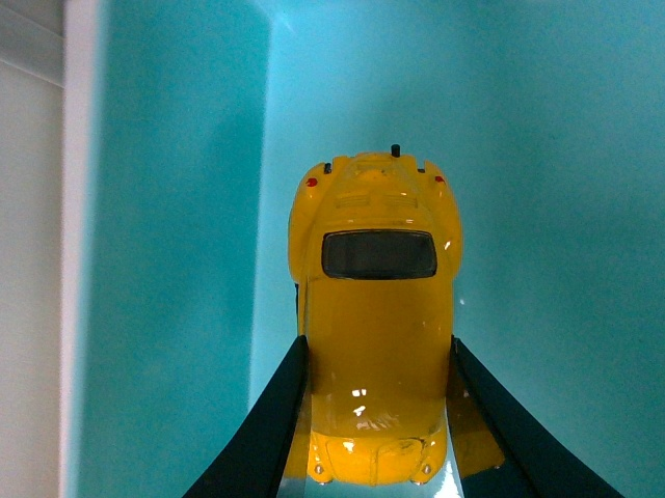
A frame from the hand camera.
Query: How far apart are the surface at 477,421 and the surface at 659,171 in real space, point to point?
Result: 15.9 cm
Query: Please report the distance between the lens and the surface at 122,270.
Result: 15.1 cm
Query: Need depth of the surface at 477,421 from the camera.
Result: 7.7 cm
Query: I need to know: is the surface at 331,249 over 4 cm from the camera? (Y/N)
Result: Y
